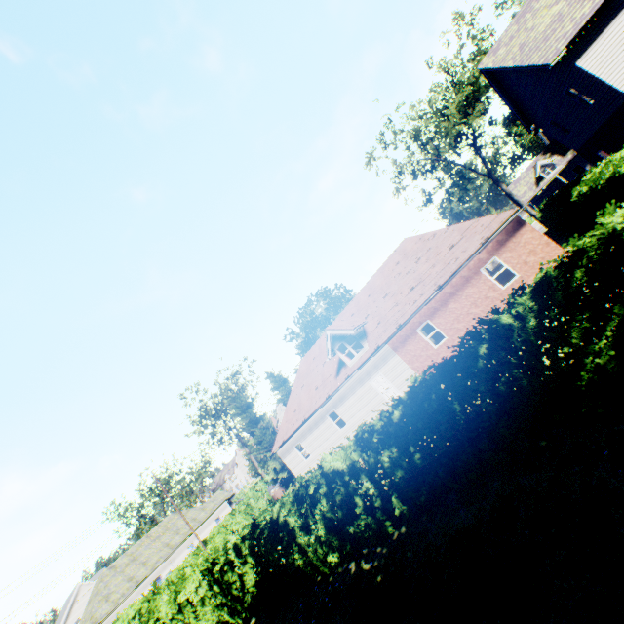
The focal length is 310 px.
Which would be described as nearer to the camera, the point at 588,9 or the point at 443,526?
the point at 443,526

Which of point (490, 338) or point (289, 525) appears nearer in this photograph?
point (490, 338)

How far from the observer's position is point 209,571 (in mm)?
10445

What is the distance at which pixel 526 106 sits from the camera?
20.8m

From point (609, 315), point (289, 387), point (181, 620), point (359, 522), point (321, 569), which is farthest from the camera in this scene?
point (289, 387)

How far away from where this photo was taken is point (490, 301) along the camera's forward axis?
56.6ft

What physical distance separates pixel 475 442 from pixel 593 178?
43.7ft

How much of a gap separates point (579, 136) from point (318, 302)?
2577cm

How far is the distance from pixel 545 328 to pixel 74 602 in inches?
3742

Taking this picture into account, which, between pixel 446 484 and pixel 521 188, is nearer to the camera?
pixel 446 484

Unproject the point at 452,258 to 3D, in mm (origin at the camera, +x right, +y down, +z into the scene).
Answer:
(8206, -3095, 18172)

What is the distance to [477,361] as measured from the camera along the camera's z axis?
5926 mm

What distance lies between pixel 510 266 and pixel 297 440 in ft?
66.3

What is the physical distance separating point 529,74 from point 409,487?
22.0 m

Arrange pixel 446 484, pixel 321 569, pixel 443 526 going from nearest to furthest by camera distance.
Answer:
pixel 443 526, pixel 446 484, pixel 321 569

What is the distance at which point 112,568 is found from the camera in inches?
1608

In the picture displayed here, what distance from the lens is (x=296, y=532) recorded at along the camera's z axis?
854 cm

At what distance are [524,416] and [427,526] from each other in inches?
125

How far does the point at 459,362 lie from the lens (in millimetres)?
5980

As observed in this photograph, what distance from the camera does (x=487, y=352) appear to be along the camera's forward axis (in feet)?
19.1

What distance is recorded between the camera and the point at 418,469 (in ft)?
22.2

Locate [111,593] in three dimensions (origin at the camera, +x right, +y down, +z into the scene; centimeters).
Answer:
(-2398, 3367, 3734)

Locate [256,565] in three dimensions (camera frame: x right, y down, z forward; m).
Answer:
(-1.65, 7.61, 9.34)
